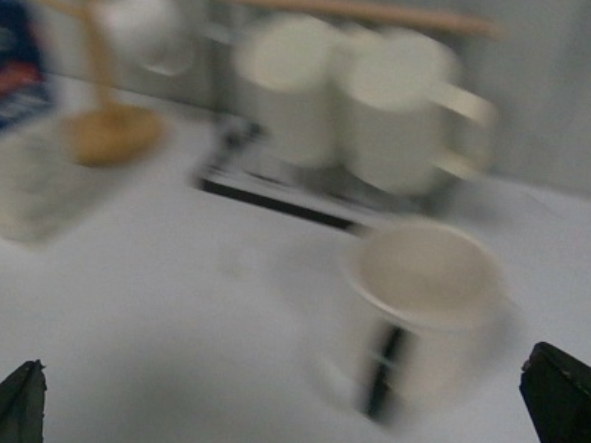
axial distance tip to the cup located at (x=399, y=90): 32.0 centimeters
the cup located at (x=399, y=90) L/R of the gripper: right
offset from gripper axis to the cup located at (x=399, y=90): 11.9 centimeters right, then 4.6 centimeters down
